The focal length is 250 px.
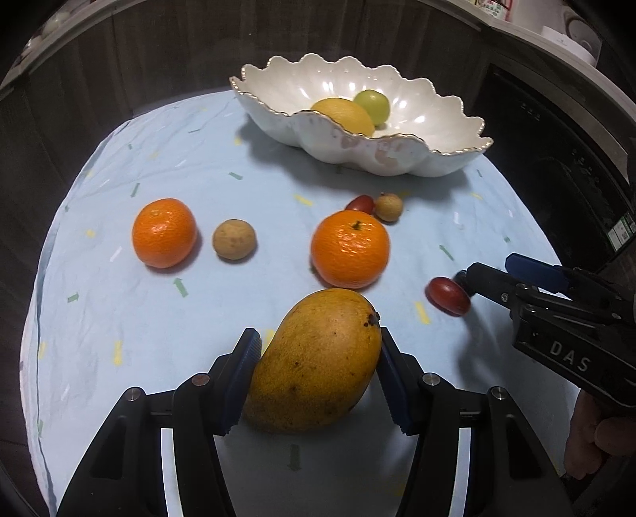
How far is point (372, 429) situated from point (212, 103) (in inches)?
16.11

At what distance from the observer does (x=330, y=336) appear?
0.091m

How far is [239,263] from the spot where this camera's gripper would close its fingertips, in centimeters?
6.4

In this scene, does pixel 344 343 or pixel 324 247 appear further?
pixel 324 247

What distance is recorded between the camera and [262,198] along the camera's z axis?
18.0 centimetres

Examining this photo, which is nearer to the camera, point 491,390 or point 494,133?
point 491,390

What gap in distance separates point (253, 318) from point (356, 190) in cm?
13.3

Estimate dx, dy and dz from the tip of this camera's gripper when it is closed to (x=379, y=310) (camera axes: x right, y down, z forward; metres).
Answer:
(0.039, -0.011, 0.011)

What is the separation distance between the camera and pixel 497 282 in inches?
4.28

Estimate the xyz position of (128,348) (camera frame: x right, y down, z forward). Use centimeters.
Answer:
(-11.0, 4.6, 10.9)

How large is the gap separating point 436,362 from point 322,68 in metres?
0.381

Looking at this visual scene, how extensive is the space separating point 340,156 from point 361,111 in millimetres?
57

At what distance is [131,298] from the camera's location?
0.125 meters

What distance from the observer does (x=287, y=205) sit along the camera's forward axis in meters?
0.178

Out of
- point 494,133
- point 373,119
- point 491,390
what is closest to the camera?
point 491,390

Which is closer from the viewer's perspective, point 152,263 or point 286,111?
point 152,263

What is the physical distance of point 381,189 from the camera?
0.656 ft

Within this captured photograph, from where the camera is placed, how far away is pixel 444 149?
22.7 centimetres

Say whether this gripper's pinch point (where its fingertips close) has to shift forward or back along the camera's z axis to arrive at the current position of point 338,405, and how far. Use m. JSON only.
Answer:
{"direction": "back", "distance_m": 0.046}

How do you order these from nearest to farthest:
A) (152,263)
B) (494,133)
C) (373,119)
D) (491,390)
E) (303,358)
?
(491,390), (303,358), (152,263), (373,119), (494,133)

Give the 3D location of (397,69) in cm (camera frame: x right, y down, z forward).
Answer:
(21.7, -53.0, 45.4)

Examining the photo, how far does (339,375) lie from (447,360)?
0.084m

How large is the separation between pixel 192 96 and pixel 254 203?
1.743 feet

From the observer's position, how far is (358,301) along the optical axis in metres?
0.102

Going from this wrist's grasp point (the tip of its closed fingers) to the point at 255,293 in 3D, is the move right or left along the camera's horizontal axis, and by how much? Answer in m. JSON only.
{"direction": "left", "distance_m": 0.035}

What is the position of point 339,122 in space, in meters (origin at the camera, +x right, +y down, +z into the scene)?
(0.020, -0.118, 0.170)

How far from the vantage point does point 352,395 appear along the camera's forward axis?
0.287 feet
